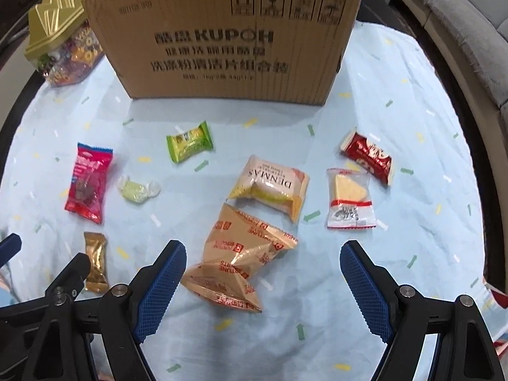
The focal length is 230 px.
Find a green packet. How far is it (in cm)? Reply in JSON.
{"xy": [189, 141], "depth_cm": 20.8}
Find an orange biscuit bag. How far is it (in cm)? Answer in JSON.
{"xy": [239, 266], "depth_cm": 14.5}
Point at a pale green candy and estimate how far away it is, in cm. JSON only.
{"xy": [136, 189], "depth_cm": 19.4}
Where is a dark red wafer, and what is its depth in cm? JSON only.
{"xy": [367, 157], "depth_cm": 20.5}
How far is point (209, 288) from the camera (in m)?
0.152
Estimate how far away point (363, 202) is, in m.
0.194
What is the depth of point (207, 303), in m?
0.166
